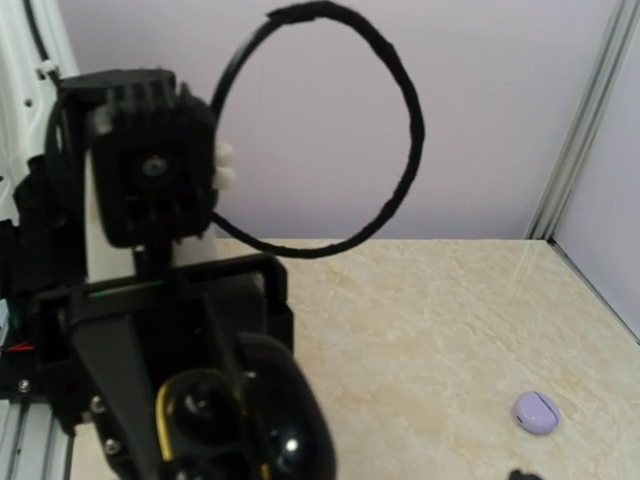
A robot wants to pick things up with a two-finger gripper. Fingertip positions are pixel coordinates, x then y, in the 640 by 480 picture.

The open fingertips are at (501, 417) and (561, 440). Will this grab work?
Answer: No

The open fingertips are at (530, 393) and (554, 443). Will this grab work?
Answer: Yes

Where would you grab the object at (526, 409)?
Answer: [[506, 398], [561, 436]]

